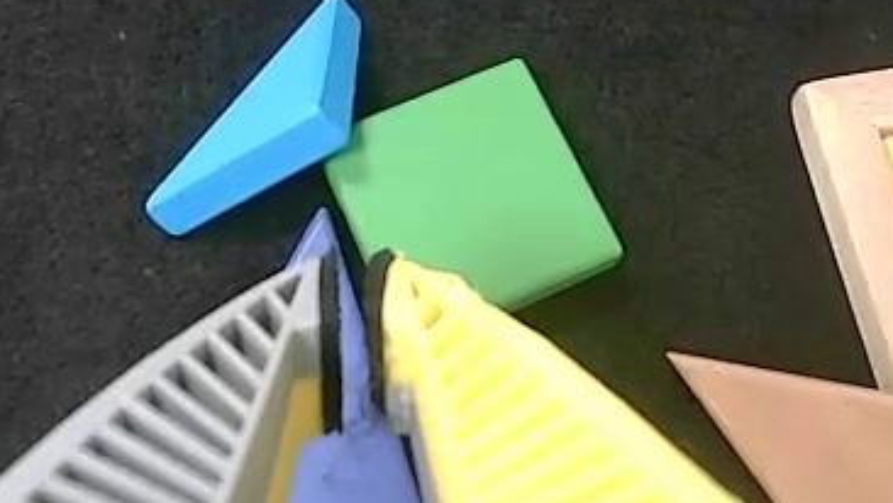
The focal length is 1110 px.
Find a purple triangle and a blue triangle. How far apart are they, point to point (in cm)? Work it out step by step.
Purple triangle: pixel (345, 496), depth: about 14.9 cm
Blue triangle: pixel (264, 135), depth: about 16.4 cm
Gap in the image plane: about 4.9 cm
Depth gap = 16.4 - 14.9 = 1.5 cm
Distance = sqrt(gap in the image plane^2 + depth gap^2) = sqrt(4.9^2 + 1.5^2) = 5.1 cm
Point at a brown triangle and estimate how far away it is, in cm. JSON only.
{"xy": [821, 467], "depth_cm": 15.5}
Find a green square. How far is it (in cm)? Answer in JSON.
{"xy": [474, 184], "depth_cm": 16.7}
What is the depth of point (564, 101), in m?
0.184
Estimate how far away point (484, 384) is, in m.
0.109
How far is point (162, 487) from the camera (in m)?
0.094
